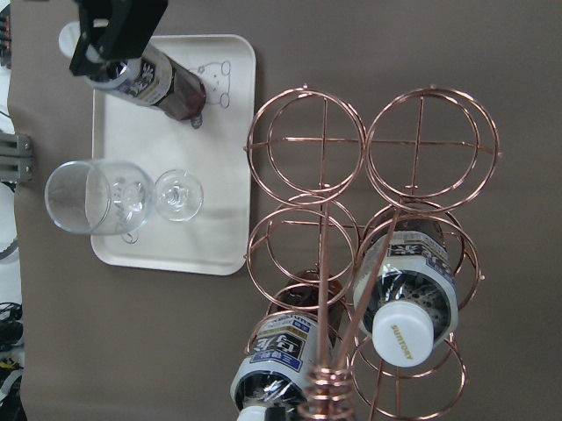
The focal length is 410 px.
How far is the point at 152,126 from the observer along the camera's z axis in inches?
21.25

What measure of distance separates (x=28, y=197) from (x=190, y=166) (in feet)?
0.82

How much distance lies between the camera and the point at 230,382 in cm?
54.1

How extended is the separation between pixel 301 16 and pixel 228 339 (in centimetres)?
42.0

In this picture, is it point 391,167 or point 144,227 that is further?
point 144,227

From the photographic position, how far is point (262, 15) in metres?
0.51

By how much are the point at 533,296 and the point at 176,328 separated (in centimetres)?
44.2

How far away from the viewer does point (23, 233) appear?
58.5 cm

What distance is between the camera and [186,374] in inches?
21.73

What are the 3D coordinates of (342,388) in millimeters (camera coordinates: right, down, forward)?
(29, 83, 193)

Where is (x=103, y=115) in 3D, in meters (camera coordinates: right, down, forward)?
(-0.240, -0.132, 0.551)

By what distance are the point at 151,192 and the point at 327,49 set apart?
0.27m

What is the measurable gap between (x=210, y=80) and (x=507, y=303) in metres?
0.45

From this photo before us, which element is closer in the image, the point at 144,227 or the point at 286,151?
the point at 286,151

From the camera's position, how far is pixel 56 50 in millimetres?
560

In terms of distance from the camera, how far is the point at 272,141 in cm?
50.9

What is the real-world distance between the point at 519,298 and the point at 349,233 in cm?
20.5

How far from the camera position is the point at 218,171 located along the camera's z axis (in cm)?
52.6

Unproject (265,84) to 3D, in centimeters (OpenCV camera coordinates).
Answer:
(-2.0, -16.0, 51.0)

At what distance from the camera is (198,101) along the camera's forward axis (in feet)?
1.66

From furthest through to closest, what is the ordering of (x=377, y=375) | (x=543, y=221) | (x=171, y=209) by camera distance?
(x=171, y=209) > (x=377, y=375) > (x=543, y=221)

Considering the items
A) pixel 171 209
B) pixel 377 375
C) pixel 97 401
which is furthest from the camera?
pixel 97 401

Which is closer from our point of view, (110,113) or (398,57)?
(398,57)
